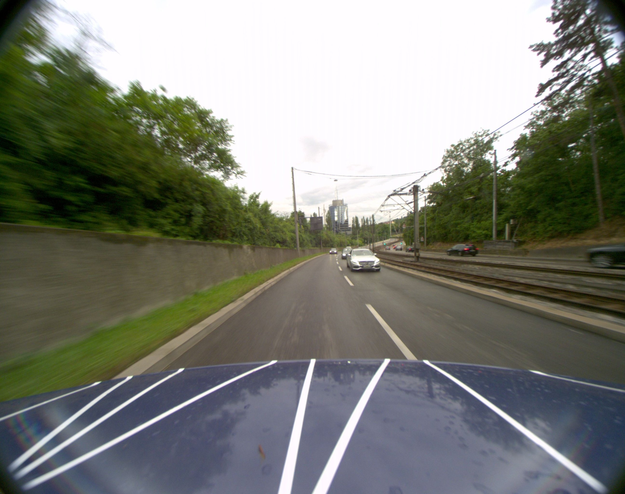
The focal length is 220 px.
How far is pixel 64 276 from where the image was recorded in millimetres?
3193

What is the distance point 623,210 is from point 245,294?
2629 cm

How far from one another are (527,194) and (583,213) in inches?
158

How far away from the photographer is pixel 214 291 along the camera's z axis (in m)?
7.09

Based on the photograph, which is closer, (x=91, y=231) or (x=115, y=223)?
(x=91, y=231)

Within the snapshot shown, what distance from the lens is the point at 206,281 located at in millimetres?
6994

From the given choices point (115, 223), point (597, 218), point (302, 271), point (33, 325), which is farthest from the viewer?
point (597, 218)

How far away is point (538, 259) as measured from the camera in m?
19.1

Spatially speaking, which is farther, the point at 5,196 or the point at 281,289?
the point at 281,289

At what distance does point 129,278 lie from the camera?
425 cm

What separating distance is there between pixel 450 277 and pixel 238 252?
436 inches

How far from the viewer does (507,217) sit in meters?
27.0

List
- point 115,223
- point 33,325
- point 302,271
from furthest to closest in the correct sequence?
point 302,271 > point 115,223 > point 33,325

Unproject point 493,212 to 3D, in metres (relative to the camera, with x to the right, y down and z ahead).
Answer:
(23.57, -4.79, 28.70)

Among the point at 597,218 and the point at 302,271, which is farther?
the point at 597,218

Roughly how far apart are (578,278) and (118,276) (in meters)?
14.7

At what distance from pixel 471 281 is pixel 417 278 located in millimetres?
2682

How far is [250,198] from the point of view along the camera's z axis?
2182 centimetres

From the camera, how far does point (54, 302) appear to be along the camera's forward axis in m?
3.03

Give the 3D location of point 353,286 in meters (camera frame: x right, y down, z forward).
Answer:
(1.67, 1.56, 9.20)

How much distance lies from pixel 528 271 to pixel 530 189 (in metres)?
12.7

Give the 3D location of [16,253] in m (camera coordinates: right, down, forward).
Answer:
(-3.68, 0.04, 2.72)

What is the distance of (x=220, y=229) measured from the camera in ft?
37.2
